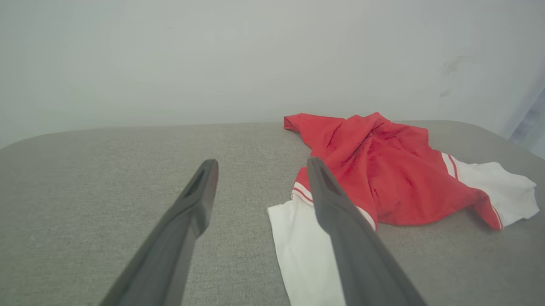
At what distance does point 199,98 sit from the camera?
0.595 m

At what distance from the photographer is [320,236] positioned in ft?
0.797

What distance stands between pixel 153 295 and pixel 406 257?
0.852 feet

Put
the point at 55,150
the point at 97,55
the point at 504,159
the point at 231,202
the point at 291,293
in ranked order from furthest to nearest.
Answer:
1. the point at 97,55
2. the point at 504,159
3. the point at 55,150
4. the point at 231,202
5. the point at 291,293

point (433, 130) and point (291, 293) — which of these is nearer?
point (291, 293)

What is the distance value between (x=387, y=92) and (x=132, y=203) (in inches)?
28.96

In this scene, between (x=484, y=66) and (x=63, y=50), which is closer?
(x=63, y=50)

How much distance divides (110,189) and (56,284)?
0.388ft

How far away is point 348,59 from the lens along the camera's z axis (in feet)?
2.031

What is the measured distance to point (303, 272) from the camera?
21.4cm

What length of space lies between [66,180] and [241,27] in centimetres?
45.4

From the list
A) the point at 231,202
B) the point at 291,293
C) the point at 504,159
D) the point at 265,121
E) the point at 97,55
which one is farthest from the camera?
the point at 265,121

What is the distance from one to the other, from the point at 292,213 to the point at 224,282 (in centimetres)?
10.2

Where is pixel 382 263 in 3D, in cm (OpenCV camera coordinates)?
(2.8, 2.8, 5.6)

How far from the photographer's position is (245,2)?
1.630 feet

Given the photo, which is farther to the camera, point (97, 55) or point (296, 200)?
point (97, 55)

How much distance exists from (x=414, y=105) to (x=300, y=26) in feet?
1.601

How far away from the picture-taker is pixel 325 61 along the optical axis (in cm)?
60.9

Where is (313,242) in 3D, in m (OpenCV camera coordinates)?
(0.043, 0.095, 0.238)

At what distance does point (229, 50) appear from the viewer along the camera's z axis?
0.545 metres

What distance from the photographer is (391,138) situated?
1.326 ft

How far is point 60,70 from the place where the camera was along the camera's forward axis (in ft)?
1.618

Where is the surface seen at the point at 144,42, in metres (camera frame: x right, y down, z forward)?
(-0.292, -0.252, 0.501)
